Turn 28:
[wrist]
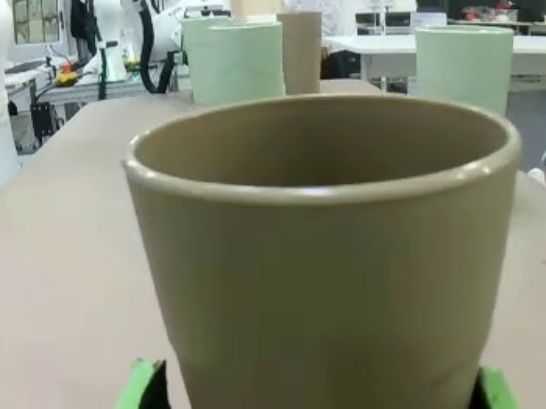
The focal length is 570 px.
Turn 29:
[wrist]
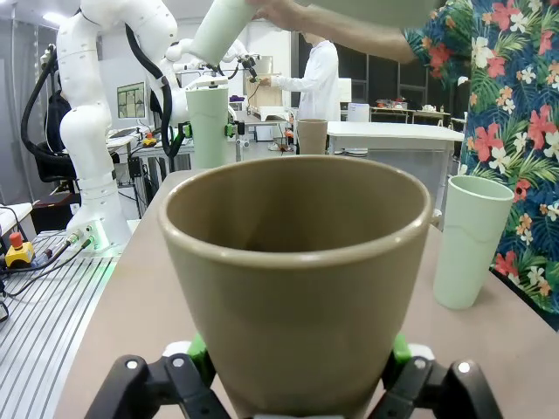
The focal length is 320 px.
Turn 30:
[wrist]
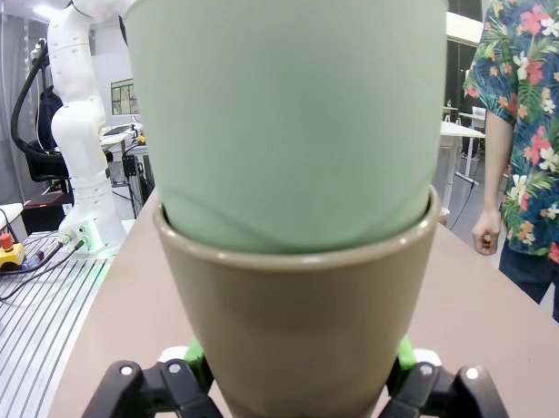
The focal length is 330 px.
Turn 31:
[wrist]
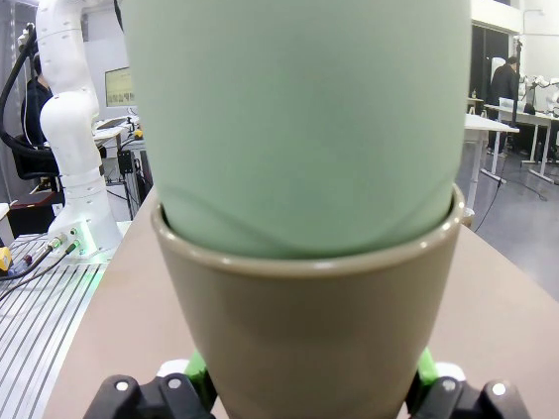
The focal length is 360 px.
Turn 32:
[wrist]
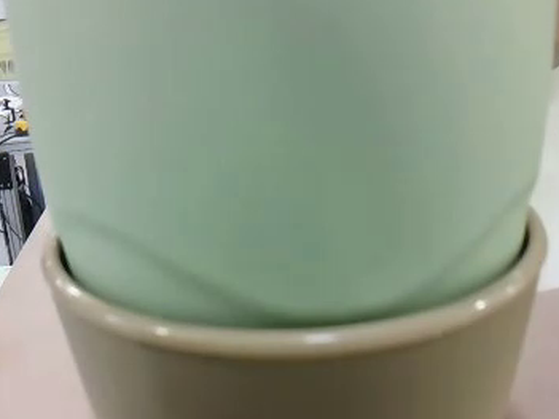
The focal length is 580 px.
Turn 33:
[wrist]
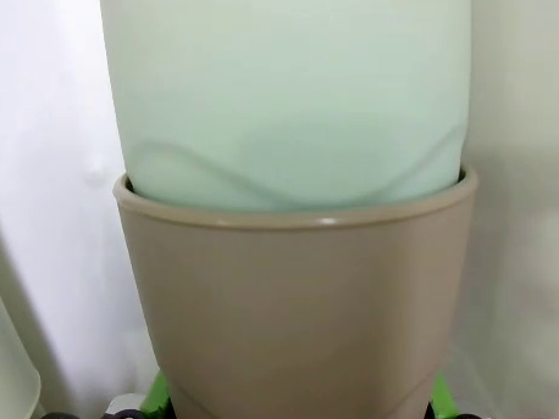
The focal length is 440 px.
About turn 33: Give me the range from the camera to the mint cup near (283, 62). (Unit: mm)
It's 56 millimetres away.
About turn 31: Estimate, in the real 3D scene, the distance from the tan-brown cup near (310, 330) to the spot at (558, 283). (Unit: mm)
Straight line: 2485 millimetres.
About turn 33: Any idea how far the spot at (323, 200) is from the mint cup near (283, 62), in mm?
21 millimetres
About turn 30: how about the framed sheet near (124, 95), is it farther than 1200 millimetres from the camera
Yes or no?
yes
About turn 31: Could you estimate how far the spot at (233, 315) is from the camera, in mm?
I'd estimate 70 millimetres.
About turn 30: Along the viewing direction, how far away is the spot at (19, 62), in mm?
It's roughly 3071 millimetres from the lens.
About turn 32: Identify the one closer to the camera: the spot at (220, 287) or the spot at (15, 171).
The spot at (220, 287) is closer.
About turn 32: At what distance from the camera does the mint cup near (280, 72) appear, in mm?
Roughly 54 millimetres.
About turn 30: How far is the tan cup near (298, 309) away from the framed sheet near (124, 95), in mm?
Around 3463 millimetres, point to point.
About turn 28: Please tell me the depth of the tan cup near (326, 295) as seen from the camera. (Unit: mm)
Roughly 82 millimetres.
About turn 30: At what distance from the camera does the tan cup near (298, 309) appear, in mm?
64 millimetres or so.
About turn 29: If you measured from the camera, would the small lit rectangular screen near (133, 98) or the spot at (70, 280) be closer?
The spot at (70, 280).
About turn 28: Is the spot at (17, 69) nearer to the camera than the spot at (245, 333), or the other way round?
the spot at (245, 333)
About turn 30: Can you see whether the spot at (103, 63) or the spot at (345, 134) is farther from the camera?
I think the spot at (103, 63).
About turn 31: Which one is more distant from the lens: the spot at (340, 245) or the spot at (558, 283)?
Farther: the spot at (558, 283)
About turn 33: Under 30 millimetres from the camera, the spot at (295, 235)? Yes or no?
no
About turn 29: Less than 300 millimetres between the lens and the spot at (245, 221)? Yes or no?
yes
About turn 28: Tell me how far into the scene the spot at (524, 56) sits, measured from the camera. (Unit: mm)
The camera is 1915 millimetres from the spot at (524, 56).
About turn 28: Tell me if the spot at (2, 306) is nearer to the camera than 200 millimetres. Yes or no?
no
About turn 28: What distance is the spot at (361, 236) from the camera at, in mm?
That's 77 millimetres.
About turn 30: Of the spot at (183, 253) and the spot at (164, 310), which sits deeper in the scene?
The spot at (164, 310) is the farther one.
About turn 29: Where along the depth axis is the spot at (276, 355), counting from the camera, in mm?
I'd estimate 73 millimetres.
